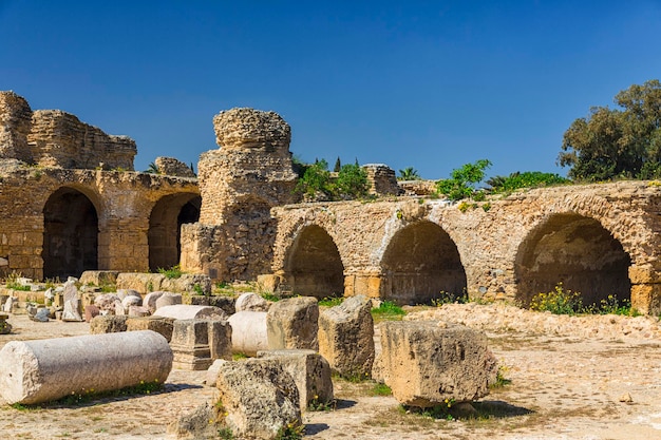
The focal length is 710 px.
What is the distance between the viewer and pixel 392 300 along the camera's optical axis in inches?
733

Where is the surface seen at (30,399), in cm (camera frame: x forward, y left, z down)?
(683, 289, 173)

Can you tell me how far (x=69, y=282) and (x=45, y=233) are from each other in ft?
33.1

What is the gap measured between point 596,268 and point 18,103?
20.1 m

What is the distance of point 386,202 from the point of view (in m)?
18.3

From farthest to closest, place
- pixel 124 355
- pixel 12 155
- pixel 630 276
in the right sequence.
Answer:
1. pixel 12 155
2. pixel 630 276
3. pixel 124 355

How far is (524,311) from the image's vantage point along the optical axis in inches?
550

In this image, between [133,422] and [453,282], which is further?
[453,282]

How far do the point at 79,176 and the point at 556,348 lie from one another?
59.6ft

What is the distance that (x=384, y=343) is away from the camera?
6.81 metres

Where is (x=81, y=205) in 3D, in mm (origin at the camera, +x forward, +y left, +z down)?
(28156, 9865, -586)

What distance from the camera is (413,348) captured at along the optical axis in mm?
6402

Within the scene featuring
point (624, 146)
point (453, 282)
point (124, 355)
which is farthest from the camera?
point (624, 146)

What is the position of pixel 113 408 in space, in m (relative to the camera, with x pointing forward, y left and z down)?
(6.96, 2.13, 1.85)

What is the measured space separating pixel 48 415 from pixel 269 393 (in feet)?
7.69

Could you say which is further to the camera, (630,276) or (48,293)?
(48,293)

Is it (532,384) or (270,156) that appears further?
(270,156)

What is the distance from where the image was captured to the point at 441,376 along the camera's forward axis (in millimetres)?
6316

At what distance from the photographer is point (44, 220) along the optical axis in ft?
88.7

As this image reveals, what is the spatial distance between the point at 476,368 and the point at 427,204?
10821 millimetres

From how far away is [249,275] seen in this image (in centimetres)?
2342

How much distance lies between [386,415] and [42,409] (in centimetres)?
331

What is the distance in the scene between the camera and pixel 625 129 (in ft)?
113
